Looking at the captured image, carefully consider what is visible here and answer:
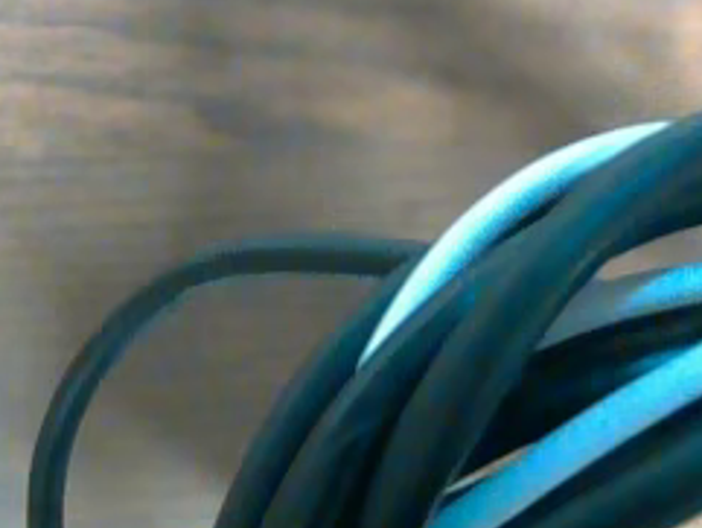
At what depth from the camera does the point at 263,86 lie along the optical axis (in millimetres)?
221

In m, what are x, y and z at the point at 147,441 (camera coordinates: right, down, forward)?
(-0.043, 0.038, 0.196)

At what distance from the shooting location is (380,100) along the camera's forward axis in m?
0.226

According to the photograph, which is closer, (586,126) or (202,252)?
(202,252)

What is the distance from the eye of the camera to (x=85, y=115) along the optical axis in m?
0.210

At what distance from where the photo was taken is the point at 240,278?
0.209 meters

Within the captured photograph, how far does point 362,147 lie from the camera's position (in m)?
0.222

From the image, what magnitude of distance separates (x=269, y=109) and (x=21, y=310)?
73mm

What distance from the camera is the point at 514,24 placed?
23.8cm

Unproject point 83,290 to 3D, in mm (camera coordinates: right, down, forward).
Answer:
(-58, 6, 201)

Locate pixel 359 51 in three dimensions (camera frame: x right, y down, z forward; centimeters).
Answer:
(0.1, -5.0, 22.8)

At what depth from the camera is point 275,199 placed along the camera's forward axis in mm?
215

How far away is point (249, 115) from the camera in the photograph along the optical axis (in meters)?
0.219

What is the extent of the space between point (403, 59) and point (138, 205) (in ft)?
0.239

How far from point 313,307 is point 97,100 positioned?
6.8 centimetres

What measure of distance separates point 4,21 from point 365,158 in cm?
8.9

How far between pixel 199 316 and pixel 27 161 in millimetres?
52

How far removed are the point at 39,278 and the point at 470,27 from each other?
0.390 feet

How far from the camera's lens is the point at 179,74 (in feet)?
0.713
